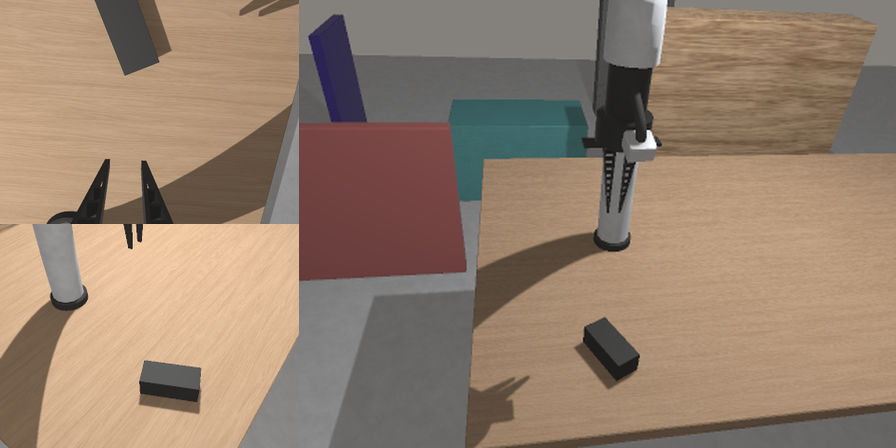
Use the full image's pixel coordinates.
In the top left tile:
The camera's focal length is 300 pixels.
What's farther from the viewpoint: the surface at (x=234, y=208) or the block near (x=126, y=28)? surface at (x=234, y=208)
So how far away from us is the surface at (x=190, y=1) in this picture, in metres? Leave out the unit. 0.406
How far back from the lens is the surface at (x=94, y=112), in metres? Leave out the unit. 0.442
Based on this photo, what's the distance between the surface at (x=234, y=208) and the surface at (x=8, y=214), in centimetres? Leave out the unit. 37.7
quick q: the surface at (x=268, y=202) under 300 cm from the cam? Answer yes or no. Yes
